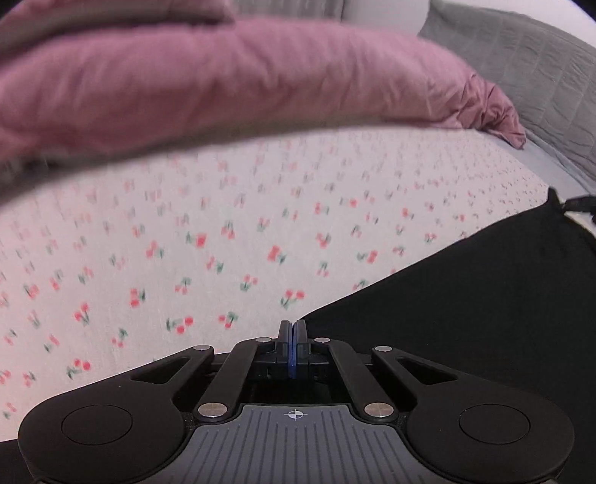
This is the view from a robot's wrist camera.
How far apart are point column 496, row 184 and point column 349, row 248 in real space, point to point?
They're about 36.4 centimetres apart.
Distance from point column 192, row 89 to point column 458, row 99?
About 65.9 centimetres, straight-line.
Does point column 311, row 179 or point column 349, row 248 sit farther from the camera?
Point column 311, row 179 is more distant.
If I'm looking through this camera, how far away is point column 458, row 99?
It's roughly 59.0 centimetres from the lens.
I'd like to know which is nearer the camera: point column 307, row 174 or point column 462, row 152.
The nearer one is point column 307, row 174.
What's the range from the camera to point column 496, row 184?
That's 39.4 centimetres.
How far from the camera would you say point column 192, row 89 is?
I'd say 27.1 centimetres.
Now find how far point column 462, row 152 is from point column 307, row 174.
38.8 centimetres or so.
